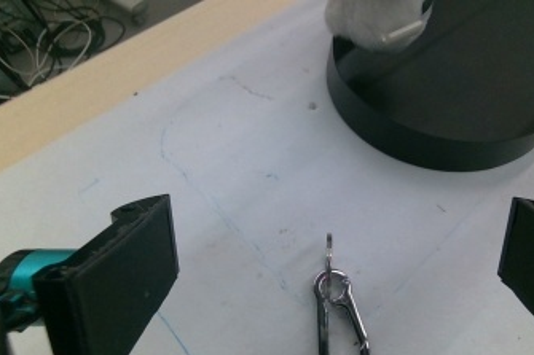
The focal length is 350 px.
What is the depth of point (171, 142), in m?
0.218
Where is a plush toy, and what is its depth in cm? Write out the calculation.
Position in the image: (381, 24)
Endpoints: (329, 26), (424, 26)
Size in pixels = 424 - 329 = 95 px
Physical size ≈ 5.3 cm
Distance = focal length × physical size / size in pixels = 350 × 5.3 / 95 = 19.5 cm
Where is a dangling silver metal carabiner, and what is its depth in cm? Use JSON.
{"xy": [343, 301], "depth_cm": 16.9}
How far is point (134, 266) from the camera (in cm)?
7.2
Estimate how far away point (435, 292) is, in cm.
17.0
